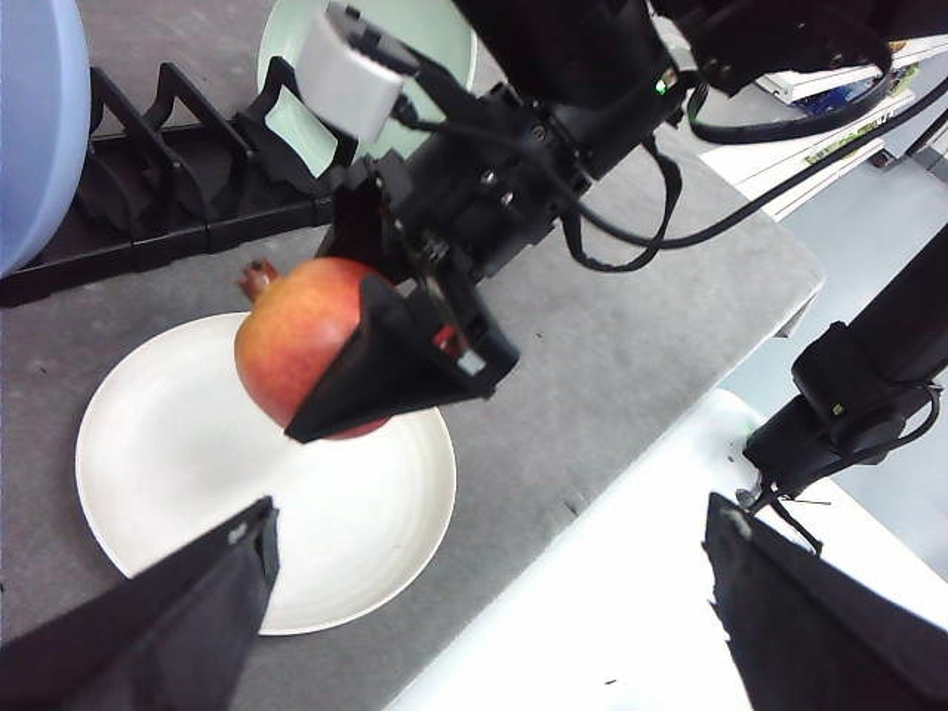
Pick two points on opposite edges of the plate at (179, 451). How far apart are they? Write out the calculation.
Real size ~ 19.6 cm
Opposite edges: (94, 398), (425, 565)
Size in pixels = sqrt((425 - 94)**2 + (565 - 398)**2) = 371 px
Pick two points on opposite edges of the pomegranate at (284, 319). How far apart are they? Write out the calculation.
Real size ~ 6.1 cm
Opposite edges: (241, 382), (328, 258)
Size in pixels = sqrt((328 - 241)**2 + (382 - 258)**2) = 151 px
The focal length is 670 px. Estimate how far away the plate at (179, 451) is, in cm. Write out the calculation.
Depth = focal length * real size / size in pixels = 670 * 19.6 / 371 = 35.4 cm
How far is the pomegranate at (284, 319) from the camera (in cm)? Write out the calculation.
Depth = focal length * real size / size in pixels = 670 * 6.1 / 151 = 27.1 cm
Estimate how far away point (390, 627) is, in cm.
36.5
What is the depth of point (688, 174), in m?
0.91
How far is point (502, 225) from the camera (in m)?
0.27
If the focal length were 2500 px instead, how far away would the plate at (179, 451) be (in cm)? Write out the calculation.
Depth = focal length * real size / size in pixels = 2500 * 19.6 / 371 = 132.1 cm
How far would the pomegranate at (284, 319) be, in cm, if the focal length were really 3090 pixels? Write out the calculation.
Depth = focal length * real size / size in pixels = 3090 * 6.1 / 151 = 124.8 cm
